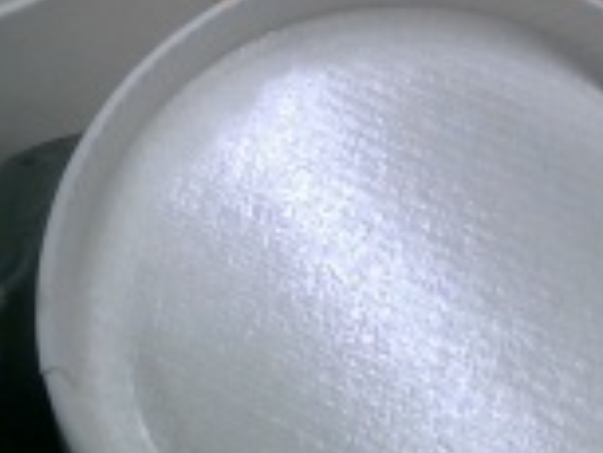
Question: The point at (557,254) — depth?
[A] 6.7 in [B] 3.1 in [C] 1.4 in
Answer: B

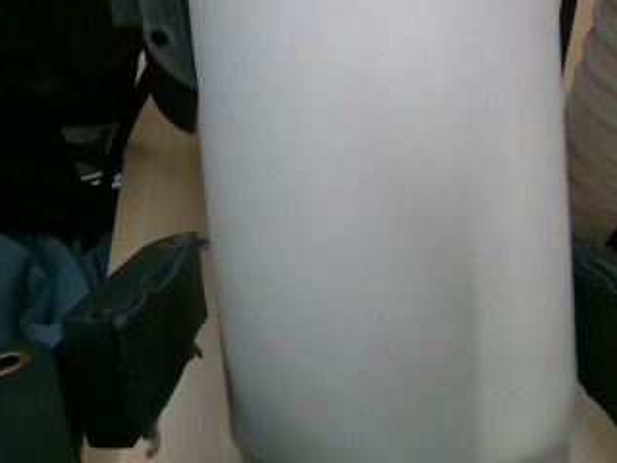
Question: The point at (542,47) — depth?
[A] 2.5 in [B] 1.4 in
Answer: A

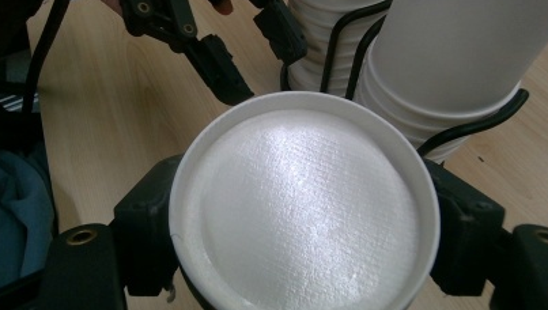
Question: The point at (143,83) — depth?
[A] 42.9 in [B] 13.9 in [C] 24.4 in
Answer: B

